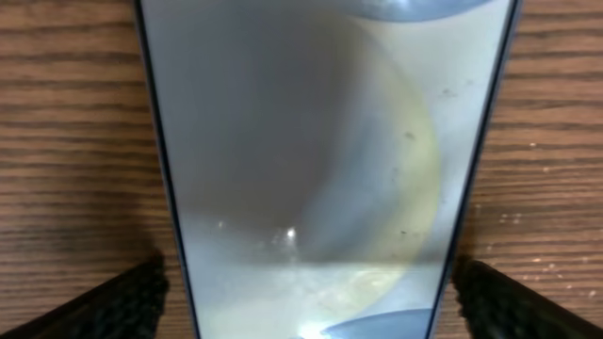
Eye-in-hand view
Input: Is the phone at (323,97) inside 1 inch of the manipulator's finger tips?
Output: No
